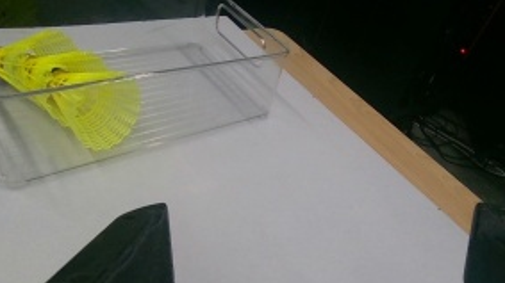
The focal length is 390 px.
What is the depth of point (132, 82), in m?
0.278
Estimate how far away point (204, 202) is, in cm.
32.0
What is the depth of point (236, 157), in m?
0.367
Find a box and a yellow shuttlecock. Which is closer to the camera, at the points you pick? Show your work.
Box: pixel (170, 34), depth ≈ 45.9 cm
Yellow shuttlecock: pixel (40, 63), depth ≈ 30.3 cm
Depths: 30.3 < 45.9
Closer: yellow shuttlecock
